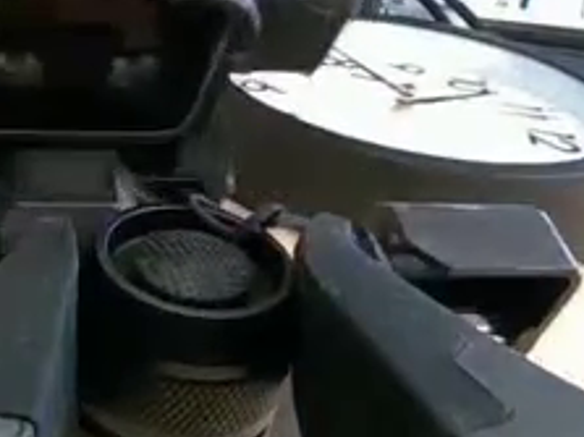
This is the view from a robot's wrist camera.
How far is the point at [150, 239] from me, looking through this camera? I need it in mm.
Approx. 100 mm
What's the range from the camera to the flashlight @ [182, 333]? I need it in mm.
Approx. 89 mm
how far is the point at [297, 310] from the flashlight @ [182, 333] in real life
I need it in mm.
Approx. 15 mm
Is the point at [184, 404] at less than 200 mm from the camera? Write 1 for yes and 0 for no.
1
